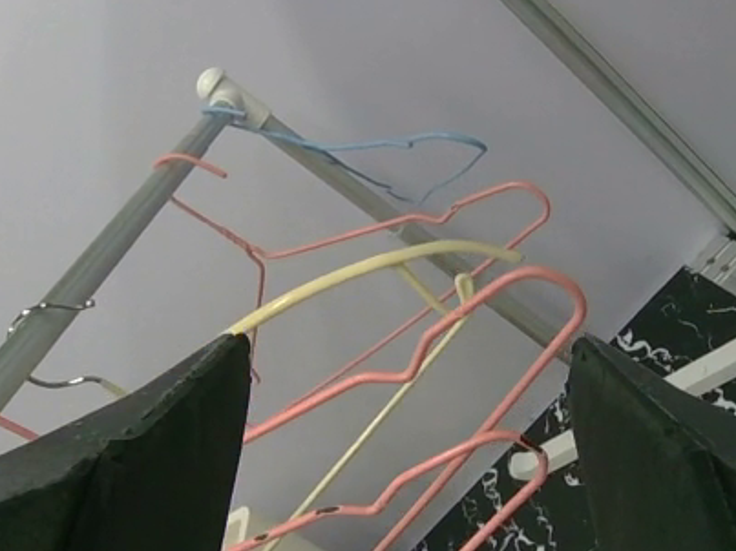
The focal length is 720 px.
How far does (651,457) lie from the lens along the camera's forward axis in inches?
3.77

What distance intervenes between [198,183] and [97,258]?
393 millimetres

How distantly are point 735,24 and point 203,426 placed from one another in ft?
1.704

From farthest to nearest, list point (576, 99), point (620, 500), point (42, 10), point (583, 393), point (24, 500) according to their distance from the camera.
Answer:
point (576, 99)
point (42, 10)
point (583, 393)
point (620, 500)
point (24, 500)

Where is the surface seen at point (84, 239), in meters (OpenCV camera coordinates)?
(-0.314, -0.040, 0.813)

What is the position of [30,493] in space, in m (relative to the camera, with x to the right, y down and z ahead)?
(-0.034, 0.022, 0.074)

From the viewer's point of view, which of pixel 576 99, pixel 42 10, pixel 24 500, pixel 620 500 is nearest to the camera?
pixel 24 500

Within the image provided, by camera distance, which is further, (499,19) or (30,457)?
(499,19)

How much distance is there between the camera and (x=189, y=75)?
0.768 meters

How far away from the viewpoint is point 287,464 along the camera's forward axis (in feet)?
3.056

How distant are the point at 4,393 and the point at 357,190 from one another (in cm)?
35.9

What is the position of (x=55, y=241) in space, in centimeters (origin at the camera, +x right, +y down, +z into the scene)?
(-34.5, -3.8, 81.1)

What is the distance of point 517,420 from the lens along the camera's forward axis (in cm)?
95.0

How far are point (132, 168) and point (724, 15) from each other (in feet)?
1.964

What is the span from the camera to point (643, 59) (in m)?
0.686

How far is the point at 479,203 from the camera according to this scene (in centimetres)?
84.6

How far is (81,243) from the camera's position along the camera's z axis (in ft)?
2.672

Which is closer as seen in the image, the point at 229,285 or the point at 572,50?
the point at 572,50

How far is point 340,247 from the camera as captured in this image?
0.844 metres

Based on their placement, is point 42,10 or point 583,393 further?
point 42,10

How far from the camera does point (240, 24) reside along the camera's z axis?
75.6cm

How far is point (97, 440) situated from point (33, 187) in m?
0.778

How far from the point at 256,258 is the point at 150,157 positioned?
158 mm
